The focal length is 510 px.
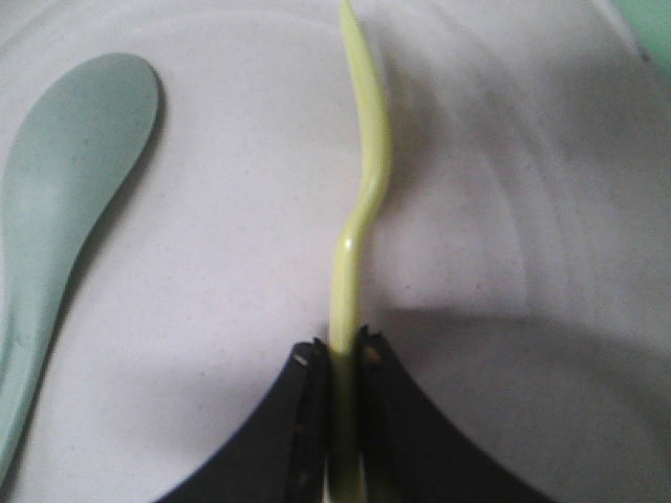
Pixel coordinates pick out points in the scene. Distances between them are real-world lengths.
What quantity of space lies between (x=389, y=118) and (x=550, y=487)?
98 mm

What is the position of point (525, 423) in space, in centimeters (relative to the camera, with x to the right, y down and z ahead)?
(4.6, 4.4, 12.4)

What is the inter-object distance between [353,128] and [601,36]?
6.4 cm

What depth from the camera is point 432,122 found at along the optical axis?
13.3 cm

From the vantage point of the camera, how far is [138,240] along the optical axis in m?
0.146

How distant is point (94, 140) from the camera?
0.140 metres

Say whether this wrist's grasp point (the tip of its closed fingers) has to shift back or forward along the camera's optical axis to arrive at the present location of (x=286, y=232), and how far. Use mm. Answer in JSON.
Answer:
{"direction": "forward", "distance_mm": 22}

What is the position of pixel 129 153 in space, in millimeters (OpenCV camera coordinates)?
(-55, -23, 141)

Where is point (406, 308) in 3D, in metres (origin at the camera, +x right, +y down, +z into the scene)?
(0.019, 0.018, 0.132)

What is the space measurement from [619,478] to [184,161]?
0.443ft

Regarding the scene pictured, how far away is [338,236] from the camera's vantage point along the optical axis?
135mm

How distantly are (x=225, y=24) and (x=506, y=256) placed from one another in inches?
3.87

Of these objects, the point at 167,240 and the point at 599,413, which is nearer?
the point at 599,413

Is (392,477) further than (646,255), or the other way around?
(646,255)

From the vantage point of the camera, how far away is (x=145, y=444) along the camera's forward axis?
141mm

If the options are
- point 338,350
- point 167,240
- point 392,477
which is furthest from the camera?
point 167,240

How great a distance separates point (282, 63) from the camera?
14.2 centimetres

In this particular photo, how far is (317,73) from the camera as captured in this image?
0.140 meters

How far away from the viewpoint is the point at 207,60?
0.476 feet

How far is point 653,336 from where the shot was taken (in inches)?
4.78

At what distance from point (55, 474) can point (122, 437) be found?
23 mm

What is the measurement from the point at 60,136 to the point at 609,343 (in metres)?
0.149

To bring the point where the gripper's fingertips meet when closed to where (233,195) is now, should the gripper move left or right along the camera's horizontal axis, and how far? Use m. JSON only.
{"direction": "left", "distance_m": 0.030}

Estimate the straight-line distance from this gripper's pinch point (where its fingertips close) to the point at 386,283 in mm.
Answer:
28

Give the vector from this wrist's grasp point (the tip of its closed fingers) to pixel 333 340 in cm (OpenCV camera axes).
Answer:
(-0.3, -0.8, 0.8)

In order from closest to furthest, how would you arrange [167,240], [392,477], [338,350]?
[392,477] < [338,350] < [167,240]
